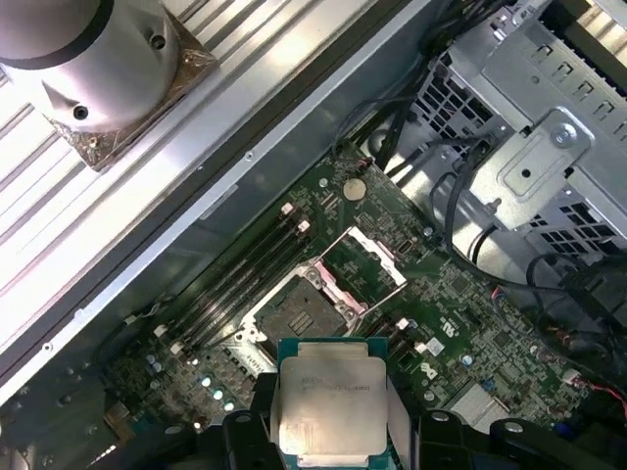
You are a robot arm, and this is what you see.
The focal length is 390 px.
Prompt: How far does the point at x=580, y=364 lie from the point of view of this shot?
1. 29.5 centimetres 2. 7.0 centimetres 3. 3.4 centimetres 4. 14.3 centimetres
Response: 1.

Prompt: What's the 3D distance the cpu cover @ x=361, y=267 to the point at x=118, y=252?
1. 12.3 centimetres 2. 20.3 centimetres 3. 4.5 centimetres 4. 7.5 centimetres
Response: 2.

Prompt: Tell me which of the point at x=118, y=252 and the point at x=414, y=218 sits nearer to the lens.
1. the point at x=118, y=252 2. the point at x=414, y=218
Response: 1.

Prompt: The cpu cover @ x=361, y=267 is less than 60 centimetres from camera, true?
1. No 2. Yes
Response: 2.

